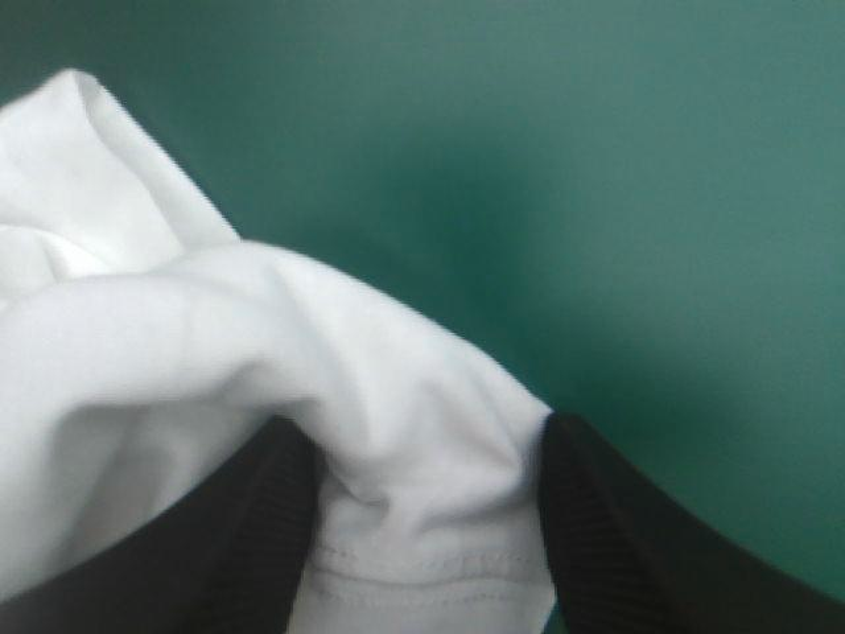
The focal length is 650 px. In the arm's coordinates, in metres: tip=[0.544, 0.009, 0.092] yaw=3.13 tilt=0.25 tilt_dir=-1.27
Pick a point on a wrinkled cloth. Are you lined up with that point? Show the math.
Wrinkled cloth: at (160, 333)
Going straight down, the gripper lands at: (428, 457)
Offset right in the picture ≈ -0.039 m
Offset up in the picture ≈ 0.027 m
Picture right, in the arm's axes = (cos(yaw), sin(yaw)) = (cos(3.13), sin(3.13)) = (-1.000, 0.012)
Picture up, in the arm's axes = (-sin(yaw), cos(yaw)) = (-0.012, -1.000)
Move = offset right * picture right + offset up * picture up = -0.039 * (-1.000, 0.012) + 0.027 * (-0.012, -1.000) = (0.039, -0.027) m
Goal = tip + move = (0.544, 0.009) + (0.039, -0.027) = (0.583, -0.018) m
Length of the move = sqrt(0.039^2 + (-0.027)^2) = 0.047 m
Lined up (within 0.02 m)? 0.047 >= 0.02, so no
